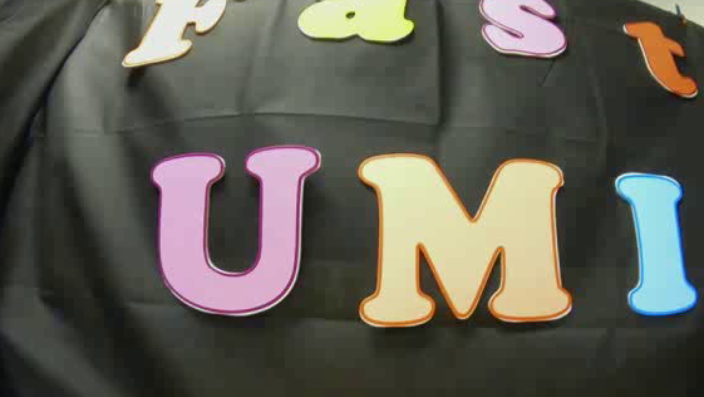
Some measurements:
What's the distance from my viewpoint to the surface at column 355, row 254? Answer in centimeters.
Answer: 60.9
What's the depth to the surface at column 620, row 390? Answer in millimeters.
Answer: 498
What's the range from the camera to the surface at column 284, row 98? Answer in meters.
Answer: 0.706
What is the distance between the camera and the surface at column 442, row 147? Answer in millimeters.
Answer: 659
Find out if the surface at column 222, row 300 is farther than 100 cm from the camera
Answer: no
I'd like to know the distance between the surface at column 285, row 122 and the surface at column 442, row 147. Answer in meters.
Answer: 0.270
